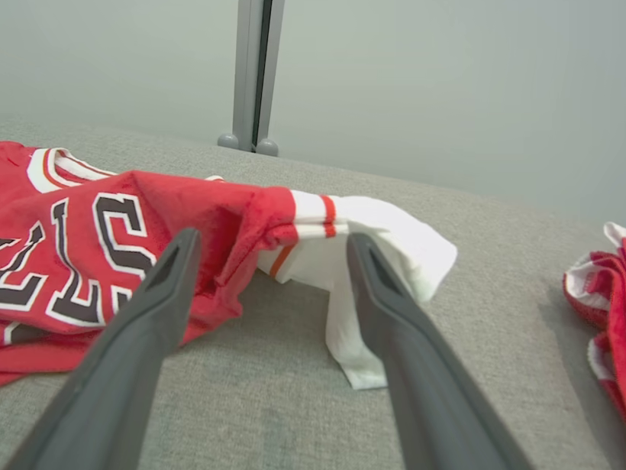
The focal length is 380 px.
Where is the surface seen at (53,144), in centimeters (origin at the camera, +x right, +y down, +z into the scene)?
(-23.4, -8.1, 30.7)

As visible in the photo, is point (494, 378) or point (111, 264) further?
point (494, 378)

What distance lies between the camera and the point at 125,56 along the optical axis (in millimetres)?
566

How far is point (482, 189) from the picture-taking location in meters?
0.67

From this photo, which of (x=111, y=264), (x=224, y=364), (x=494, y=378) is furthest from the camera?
(x=494, y=378)

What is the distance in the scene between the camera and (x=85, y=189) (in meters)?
0.16

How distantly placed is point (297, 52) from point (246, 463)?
557 millimetres

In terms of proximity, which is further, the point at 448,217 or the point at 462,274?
the point at 448,217

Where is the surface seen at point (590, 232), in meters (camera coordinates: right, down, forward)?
(0.258, -0.003, 0.366)

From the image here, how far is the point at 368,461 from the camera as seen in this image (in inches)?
6.20

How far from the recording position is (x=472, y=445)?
61 mm

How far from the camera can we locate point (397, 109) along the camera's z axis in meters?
0.60

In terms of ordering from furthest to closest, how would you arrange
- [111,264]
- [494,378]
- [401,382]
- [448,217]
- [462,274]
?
1. [448,217]
2. [462,274]
3. [494,378]
4. [111,264]
5. [401,382]

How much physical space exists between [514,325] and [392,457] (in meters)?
0.12

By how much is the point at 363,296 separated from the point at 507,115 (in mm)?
615

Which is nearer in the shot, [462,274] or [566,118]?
[462,274]

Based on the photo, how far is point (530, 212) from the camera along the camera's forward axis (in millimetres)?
371

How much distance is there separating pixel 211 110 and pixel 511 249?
500 mm

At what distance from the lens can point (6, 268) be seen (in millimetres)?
154

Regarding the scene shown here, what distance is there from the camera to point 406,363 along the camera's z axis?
0.245 ft

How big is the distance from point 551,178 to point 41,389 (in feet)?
2.42

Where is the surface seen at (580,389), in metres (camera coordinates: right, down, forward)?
(0.142, 0.082, 0.209)

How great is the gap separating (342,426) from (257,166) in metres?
0.24
